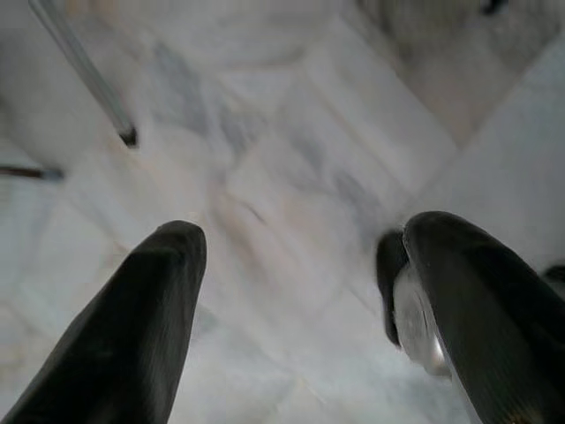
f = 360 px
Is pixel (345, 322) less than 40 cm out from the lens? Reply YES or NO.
NO

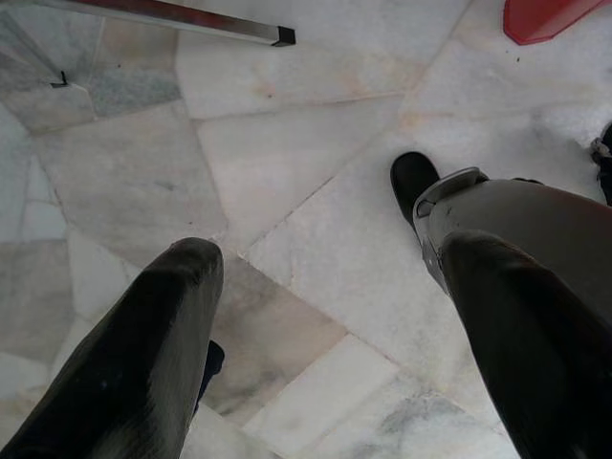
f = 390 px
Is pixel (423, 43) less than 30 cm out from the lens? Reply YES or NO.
NO

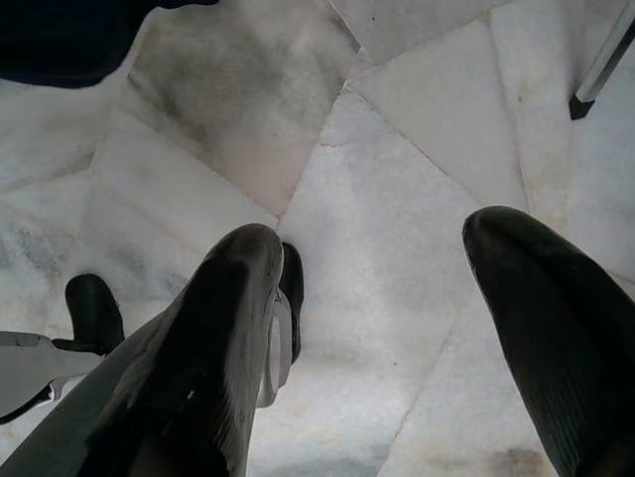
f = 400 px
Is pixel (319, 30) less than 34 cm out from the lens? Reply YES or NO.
NO

